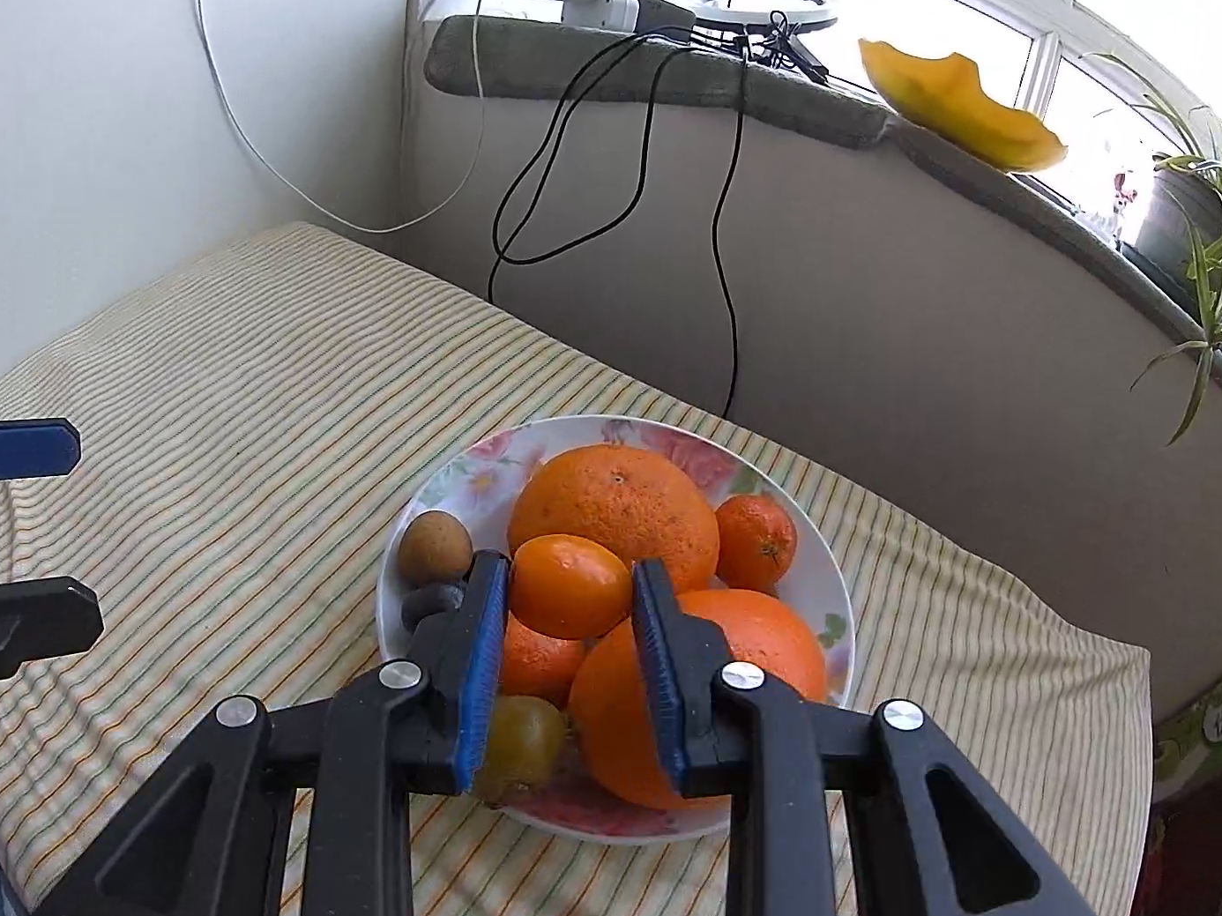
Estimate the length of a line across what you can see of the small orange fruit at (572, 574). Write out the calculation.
Real size ≈ 2.2 cm
Edge pixels: (566, 638), (577, 536)
Size in pixels = √((577 − 566)² + (638 − 536)²) = 103 px
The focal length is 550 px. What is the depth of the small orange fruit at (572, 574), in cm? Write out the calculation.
Depth = focal length × real size / size in pixels = 550 × 2.2 / 103 = 11.7 cm
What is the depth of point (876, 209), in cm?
31.0
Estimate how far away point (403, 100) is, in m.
0.49
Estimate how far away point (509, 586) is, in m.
0.11
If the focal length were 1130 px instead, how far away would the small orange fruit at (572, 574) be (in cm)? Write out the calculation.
Depth = focal length × real size / size in pixels = 1130 × 2.2 / 103 = 24.1 cm
